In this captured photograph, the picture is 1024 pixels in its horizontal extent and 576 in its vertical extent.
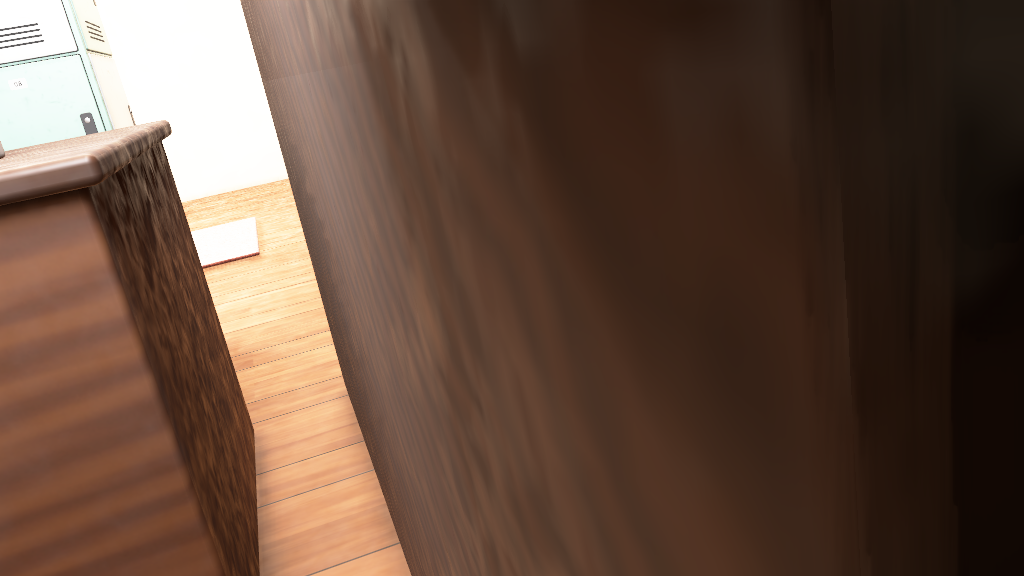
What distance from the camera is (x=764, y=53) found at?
64mm

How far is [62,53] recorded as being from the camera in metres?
1.62

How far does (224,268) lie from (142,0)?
9.307ft

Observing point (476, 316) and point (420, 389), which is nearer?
point (476, 316)

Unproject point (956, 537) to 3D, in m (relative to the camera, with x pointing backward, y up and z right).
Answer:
(-0.069, -0.022, 0.040)

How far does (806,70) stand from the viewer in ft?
0.20

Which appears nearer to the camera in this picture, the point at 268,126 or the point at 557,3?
the point at 557,3

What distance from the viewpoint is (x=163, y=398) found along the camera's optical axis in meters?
0.80

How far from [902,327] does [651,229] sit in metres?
0.03

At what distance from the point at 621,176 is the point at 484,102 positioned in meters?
0.05

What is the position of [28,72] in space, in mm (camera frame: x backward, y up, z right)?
(-1603, 444, -997)

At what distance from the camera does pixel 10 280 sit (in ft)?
2.38

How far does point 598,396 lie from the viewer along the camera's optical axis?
0.415ft

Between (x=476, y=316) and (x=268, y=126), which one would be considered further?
(x=268, y=126)

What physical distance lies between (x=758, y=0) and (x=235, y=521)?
1.10m

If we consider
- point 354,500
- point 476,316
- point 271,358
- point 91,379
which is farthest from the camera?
point 271,358

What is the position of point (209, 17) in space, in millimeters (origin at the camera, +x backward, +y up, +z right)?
(-5128, 1784, -1995)

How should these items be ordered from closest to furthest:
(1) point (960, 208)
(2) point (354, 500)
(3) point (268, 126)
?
(1) point (960, 208) < (2) point (354, 500) < (3) point (268, 126)

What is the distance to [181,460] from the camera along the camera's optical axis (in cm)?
81.9

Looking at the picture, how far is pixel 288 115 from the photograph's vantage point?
872 millimetres

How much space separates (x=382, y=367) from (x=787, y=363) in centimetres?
49.3

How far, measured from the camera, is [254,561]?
1.10m

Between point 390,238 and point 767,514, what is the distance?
25.3 centimetres
